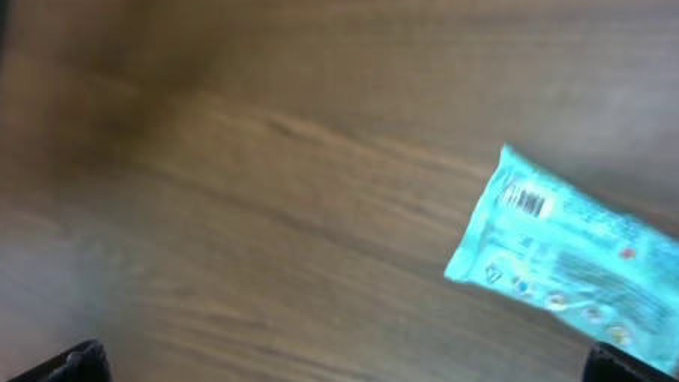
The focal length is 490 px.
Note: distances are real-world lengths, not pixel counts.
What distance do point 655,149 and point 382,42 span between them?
0.181 metres

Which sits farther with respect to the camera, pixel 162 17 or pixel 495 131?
pixel 162 17

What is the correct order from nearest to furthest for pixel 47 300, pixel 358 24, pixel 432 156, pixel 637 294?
pixel 637 294, pixel 432 156, pixel 358 24, pixel 47 300

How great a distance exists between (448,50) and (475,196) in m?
0.098

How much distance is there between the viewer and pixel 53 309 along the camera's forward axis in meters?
0.513

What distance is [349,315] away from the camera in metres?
0.352

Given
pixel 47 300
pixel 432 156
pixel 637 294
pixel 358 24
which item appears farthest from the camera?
pixel 47 300

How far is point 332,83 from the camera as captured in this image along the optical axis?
1.173 feet

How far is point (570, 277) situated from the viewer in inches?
10.40

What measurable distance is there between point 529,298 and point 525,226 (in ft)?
0.135

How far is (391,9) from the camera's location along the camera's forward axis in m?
0.336

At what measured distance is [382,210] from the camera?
0.340 meters

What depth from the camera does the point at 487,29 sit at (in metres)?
0.306

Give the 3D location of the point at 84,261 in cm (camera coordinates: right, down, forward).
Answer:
(-25.6, 7.1, 48.8)

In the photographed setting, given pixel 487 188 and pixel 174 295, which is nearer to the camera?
pixel 487 188

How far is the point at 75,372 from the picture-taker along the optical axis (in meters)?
0.083

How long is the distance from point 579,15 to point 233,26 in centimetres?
25.8

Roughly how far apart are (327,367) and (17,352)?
1.322 feet

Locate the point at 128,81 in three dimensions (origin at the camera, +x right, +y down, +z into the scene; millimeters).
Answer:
(-199, -103, 457)

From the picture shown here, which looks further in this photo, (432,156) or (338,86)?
(338,86)

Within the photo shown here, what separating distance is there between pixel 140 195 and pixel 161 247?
0.178 feet

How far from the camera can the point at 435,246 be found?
0.323 m

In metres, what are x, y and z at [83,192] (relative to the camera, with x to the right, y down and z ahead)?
(-0.257, 0.002, 0.489)
